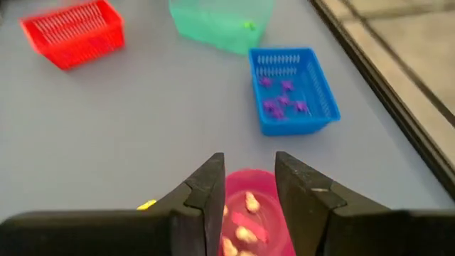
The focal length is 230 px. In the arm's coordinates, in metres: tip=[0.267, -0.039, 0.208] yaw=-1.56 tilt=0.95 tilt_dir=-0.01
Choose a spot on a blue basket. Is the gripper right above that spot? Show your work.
Blue basket: at (289, 65)
Where the gripper would land: (232, 237)
Gap right in the picture ≈ 0.104 m
Gap up in the picture ≈ 0.280 m
Picture right, in the arm's axes = (cos(yaw), sin(yaw)) = (cos(-1.56), sin(-1.56)) = (0.011, -1.000)
Picture up, in the arm's axes = (-sin(yaw), cos(yaw)) = (1.000, 0.011)
Move = gap right × picture right + gap up × picture up = 0.104 × (0.011, -1.000) + 0.280 × (1.000, 0.011) = (0.281, -0.101) m
Goal = tip + move = (0.267, -0.039) + (0.281, -0.101) = (0.548, -0.140) m
Length of the move = √(0.281² + (-0.101)²) = 0.299 m
Lined up (within 0.02 m)? 0.299 ≥ 0.02, so no
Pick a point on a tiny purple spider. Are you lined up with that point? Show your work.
Tiny purple spider: at (286, 84)
Where the gripper would land: (232, 237)
Gap right in the picture ≈ 0.099 m
Gap up in the picture ≈ 0.251 m
Picture right, in the arm's axes = (cos(yaw), sin(yaw)) = (cos(-1.56), sin(-1.56)) = (0.011, -1.000)
Picture up, in the arm's axes = (-sin(yaw), cos(yaw)) = (1.000, 0.011)
Move = gap right × picture right + gap up × picture up = 0.099 × (0.011, -1.000) + 0.251 × (1.000, 0.011) = (0.252, -0.096) m
Goal = tip + move = (0.267, -0.039) + (0.252, -0.096) = (0.519, -0.135) m
Length of the move = √(0.252² + (-0.096)²) = 0.270 m
Lined up (within 0.02 m)? 0.270 ≥ 0.02, so no
